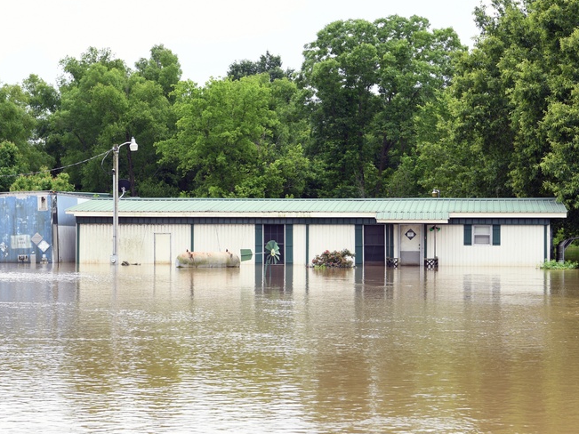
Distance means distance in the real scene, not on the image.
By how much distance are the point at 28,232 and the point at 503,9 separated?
32589 mm

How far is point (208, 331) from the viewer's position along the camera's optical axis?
19642 mm

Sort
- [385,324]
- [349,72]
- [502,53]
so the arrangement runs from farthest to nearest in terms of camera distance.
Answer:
1. [349,72]
2. [502,53]
3. [385,324]

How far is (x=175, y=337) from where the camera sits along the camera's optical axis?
60.8 feet

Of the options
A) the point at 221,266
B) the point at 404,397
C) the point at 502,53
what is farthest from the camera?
the point at 502,53

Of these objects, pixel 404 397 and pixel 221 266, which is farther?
pixel 221 266

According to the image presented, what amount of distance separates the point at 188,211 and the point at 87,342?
36.7 metres

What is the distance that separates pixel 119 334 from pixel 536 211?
119 ft

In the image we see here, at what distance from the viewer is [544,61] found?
55934 mm

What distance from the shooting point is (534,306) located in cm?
2636

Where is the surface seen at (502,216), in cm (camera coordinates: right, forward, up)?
(1100, 5155, 1)

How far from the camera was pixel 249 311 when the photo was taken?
79.4ft

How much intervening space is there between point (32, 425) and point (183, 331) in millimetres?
9062

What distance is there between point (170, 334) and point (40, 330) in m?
2.83

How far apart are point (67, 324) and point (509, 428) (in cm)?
1249

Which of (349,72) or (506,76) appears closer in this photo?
(506,76)

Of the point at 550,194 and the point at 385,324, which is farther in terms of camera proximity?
the point at 550,194

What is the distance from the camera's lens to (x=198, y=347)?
674 inches

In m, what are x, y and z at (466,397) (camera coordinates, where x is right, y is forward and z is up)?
(2.24, 12.51, -2.29)

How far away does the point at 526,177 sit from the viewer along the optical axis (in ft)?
191

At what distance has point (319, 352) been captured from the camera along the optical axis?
16594 millimetres

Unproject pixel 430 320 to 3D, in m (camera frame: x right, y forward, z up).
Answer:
(3.18, 22.37, -2.35)

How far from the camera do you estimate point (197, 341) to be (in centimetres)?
1789
